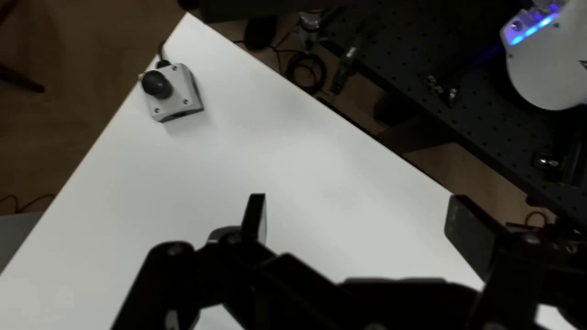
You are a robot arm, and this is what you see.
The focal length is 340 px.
Guess how far the black button located at <169, 92> is from the lens. (in millimetres)
Answer: 535 millimetres
Planning a pinch grasp on the black button located at <169, 92>: how wide is it in millimetres?
Answer: 47 millimetres
